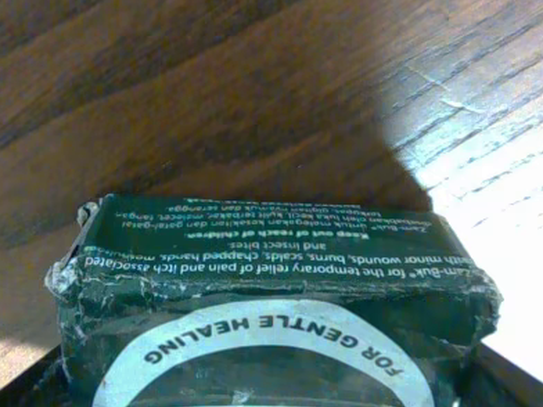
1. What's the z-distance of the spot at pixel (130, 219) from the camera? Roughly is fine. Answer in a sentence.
Relative to the camera, the spot at pixel (130, 219) sits at a depth of 7 cm.
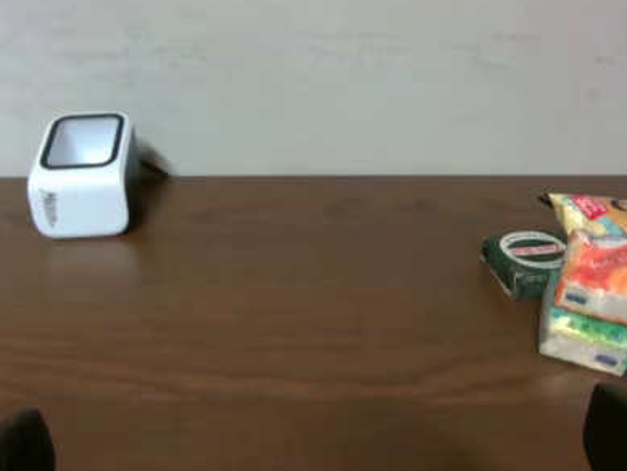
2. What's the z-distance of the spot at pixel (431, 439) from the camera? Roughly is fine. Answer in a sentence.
Relative to the camera, the spot at pixel (431, 439) sits at a depth of 29 cm.
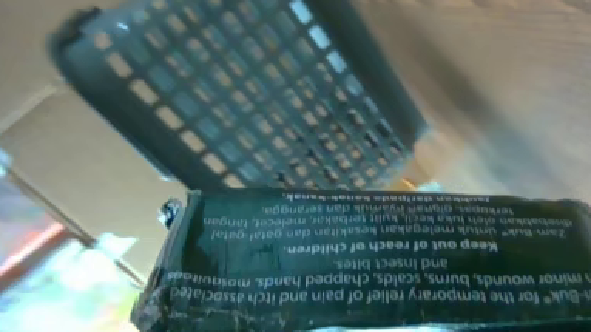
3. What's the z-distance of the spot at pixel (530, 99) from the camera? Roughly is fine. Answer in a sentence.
Relative to the camera, the spot at pixel (530, 99) sits at a depth of 29 cm.
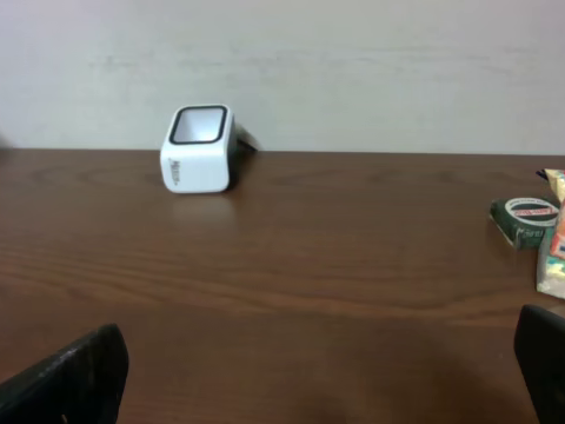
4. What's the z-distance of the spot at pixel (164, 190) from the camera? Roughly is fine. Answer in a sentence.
Relative to the camera, the spot at pixel (164, 190) sits at a depth of 54 cm.
